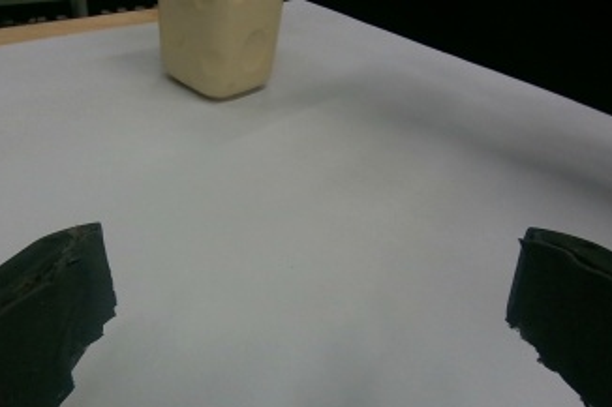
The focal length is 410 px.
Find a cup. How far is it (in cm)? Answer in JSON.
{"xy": [220, 44], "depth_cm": 31.3}
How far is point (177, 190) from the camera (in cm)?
25.5
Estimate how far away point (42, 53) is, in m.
0.371
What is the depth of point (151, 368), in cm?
16.8
